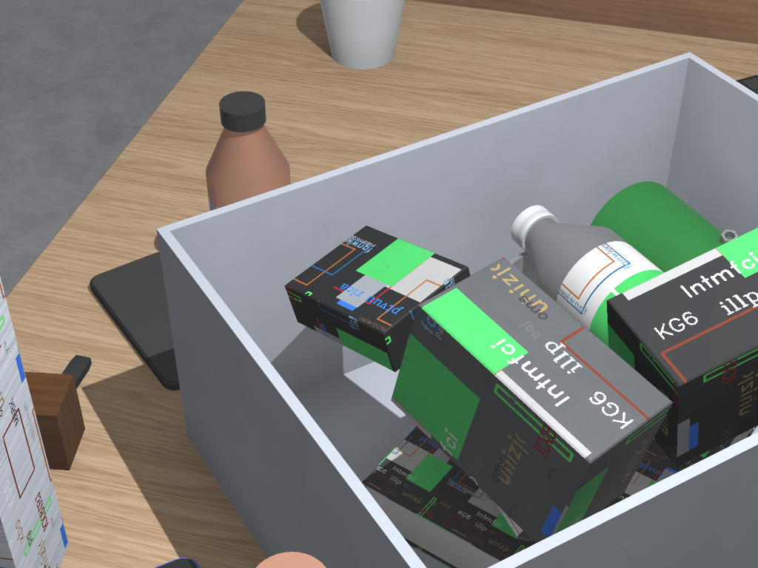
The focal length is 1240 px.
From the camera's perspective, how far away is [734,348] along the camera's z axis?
59.5 centimetres

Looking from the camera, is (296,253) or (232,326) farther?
(296,253)

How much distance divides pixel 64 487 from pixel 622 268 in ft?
1.225

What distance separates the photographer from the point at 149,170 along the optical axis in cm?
105.7

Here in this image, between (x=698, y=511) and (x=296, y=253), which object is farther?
(x=296, y=253)

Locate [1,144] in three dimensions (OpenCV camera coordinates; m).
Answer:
(-0.672, -0.248, 2.209)

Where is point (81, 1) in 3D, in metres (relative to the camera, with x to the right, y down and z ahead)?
(-0.631, -0.598, 2.631)

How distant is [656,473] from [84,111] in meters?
1.758

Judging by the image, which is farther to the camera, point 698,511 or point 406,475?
point 406,475

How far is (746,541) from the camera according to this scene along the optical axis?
636mm

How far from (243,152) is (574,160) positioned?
22.8cm

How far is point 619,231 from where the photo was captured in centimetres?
85.2

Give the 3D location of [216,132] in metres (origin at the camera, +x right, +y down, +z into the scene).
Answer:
(-0.144, -0.134, 1.102)

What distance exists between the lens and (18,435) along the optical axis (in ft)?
2.159

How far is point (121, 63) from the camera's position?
2.430m

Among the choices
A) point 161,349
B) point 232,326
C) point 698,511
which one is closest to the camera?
point 698,511

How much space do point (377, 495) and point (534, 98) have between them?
521 millimetres

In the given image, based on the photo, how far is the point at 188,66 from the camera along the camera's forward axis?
7.940ft

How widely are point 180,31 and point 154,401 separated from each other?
1.805 metres

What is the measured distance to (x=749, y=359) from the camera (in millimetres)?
599

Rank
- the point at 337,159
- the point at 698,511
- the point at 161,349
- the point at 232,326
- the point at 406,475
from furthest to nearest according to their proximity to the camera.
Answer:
the point at 337,159, the point at 161,349, the point at 406,475, the point at 232,326, the point at 698,511

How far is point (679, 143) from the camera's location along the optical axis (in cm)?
90.1

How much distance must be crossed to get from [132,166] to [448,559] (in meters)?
0.491
